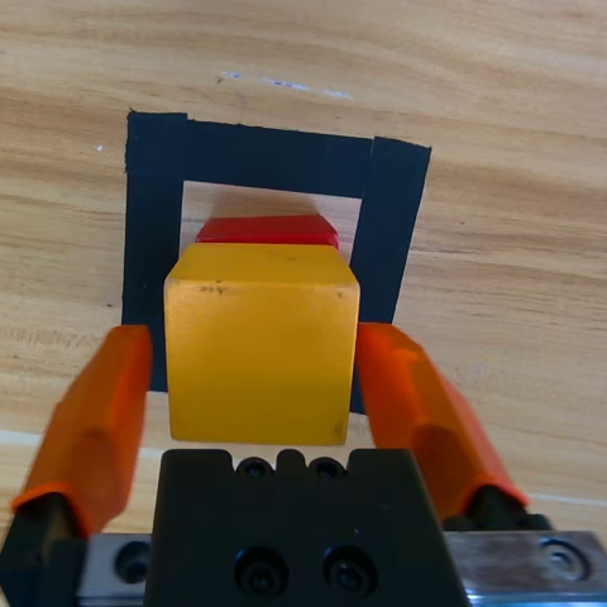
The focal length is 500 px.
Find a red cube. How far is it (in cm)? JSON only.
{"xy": [268, 230], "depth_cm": 15.9}
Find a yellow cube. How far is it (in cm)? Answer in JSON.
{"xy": [259, 342], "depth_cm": 10.3}
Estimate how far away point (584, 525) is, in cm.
21.0
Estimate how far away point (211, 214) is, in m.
0.175
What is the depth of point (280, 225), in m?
0.165
